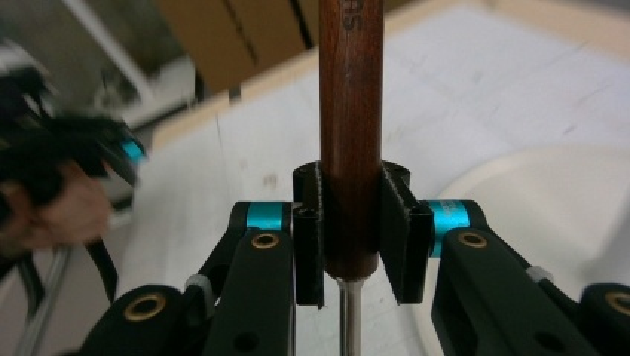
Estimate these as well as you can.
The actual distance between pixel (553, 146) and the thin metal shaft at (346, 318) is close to 23.6 centimeters.
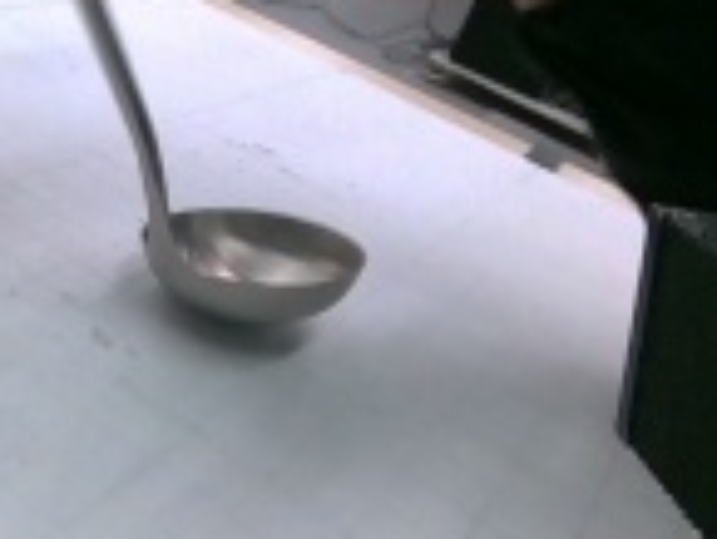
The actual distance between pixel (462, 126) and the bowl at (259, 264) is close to 32.8 centimeters.
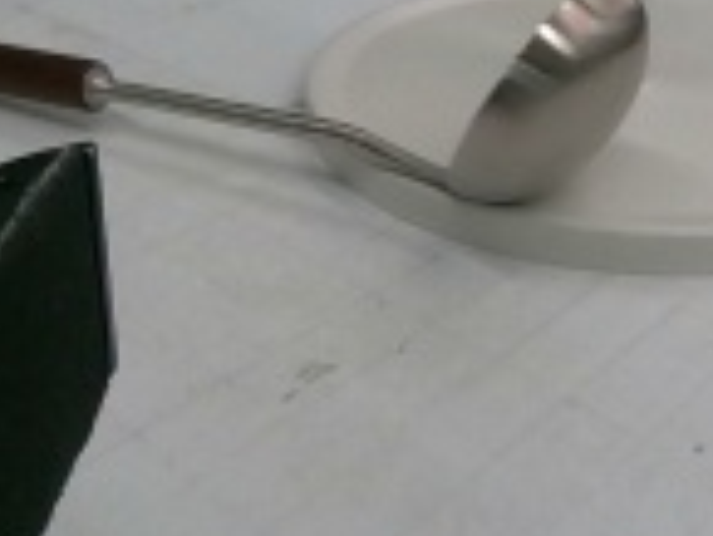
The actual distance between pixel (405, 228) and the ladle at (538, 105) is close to 5.8 centimeters.
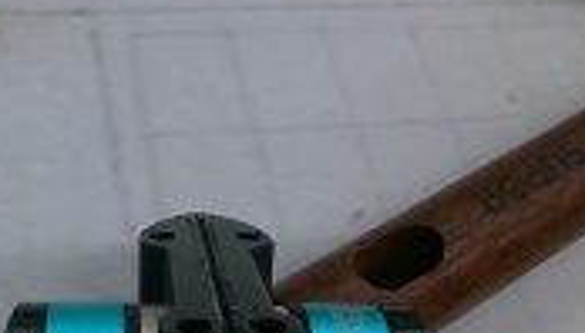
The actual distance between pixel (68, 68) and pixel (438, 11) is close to 8.1 centimeters.
